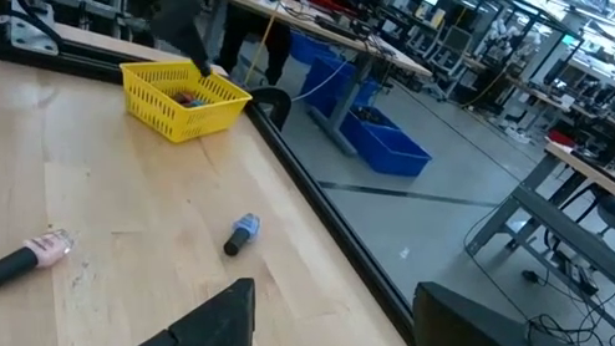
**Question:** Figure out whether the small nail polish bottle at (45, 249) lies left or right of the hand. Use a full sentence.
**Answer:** In this image, the small nail polish bottle at (45, 249) sits on the gripper's left.

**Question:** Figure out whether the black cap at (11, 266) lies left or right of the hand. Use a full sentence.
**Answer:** In this image, the black cap at (11, 266) sits on the gripper's left.

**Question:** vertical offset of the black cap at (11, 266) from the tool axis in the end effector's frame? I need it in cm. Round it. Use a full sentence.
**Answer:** The up/down move of the end effector in its own frame that lines it up with the black cap at (11, 266) is 7 cm down.

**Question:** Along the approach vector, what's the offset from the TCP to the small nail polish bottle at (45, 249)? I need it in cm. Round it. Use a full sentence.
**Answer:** For the fingertips to be even with the small nail polish bottle at (45, 249), the arm must advance 17 cm.

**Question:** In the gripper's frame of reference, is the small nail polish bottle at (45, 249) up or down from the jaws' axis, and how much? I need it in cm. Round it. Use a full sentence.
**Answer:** The up/down offset of the small nail polish bottle at (45, 249) from the tool axis, in the tool frame, is 6 cm down.

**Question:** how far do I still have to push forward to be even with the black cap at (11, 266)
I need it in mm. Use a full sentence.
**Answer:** The black cap at (11, 266) lies ahead of the gripper tips, along the gripper axis, by 146 mm.

